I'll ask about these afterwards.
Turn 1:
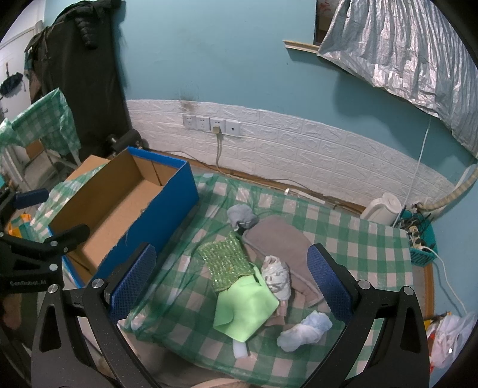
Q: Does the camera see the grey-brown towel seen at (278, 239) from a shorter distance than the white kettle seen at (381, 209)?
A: Yes
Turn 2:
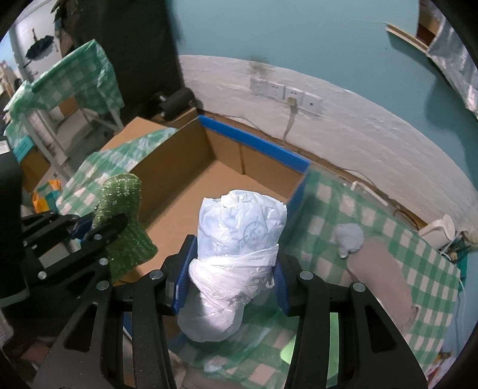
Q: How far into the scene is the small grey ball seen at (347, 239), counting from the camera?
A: Around 9.6 inches
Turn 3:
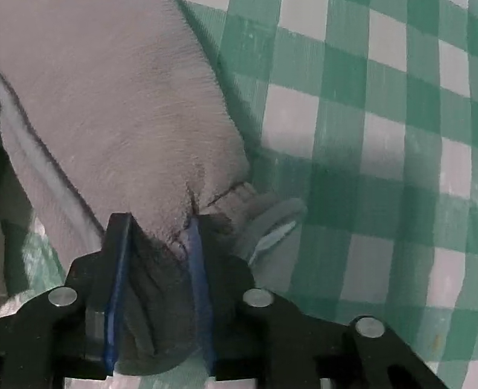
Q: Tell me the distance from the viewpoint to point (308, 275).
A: Around 7.3 inches
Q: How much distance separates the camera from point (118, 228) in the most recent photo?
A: Around 4.1 inches
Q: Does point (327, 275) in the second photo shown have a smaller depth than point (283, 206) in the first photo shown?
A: Yes
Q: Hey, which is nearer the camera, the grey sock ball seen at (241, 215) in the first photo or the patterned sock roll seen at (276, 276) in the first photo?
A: The patterned sock roll
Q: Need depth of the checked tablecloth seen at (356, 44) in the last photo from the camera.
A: Around 8.0 inches
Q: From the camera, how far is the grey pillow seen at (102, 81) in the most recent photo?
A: Around 4.9 inches
